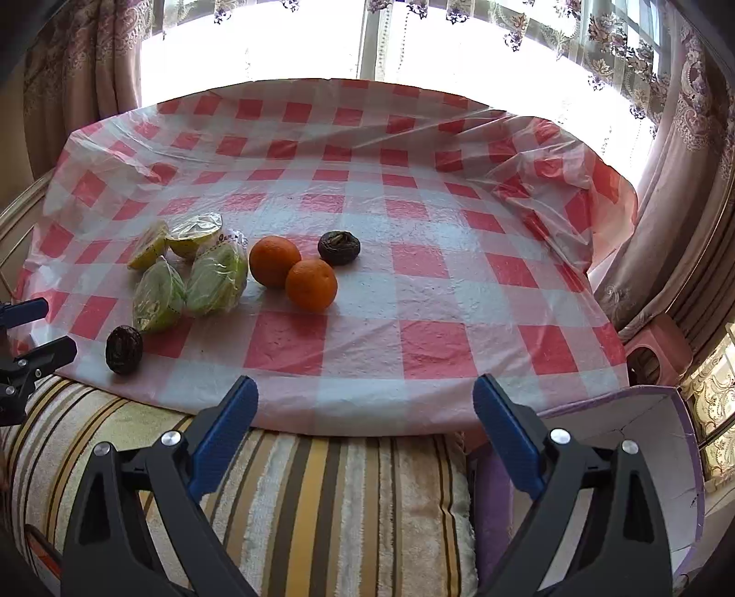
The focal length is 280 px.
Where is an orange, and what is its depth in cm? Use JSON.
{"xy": [274, 256], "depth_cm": 21.5}
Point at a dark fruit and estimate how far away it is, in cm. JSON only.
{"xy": [338, 247], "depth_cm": 25.8}
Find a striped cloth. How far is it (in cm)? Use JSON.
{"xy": [322, 517], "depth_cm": 11.4}
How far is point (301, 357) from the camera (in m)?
0.196
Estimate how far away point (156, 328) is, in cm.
17.3
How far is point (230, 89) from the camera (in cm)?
45.7
